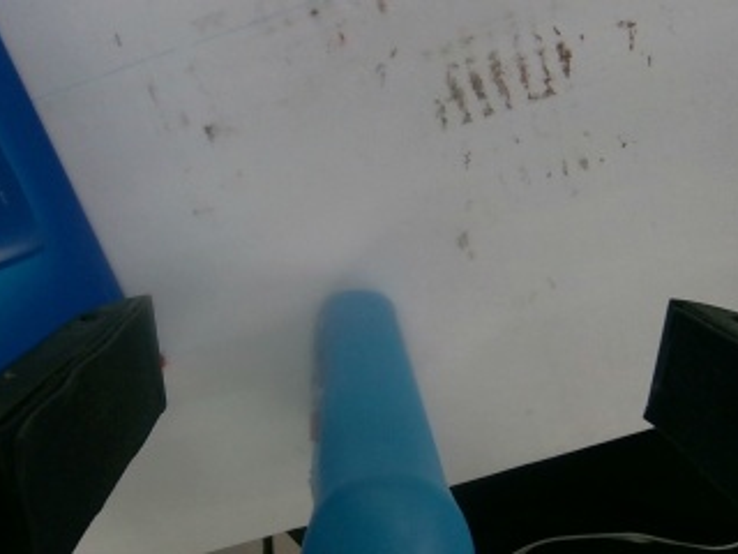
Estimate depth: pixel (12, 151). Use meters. 0.211 meters
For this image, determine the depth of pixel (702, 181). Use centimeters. 27.8 centimeters
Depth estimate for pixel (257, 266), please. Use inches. 10.8 inches
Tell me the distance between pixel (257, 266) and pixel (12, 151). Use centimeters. 12.3 centimeters
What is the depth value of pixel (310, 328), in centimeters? 28.9 centimeters
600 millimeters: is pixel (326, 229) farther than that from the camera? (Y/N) N
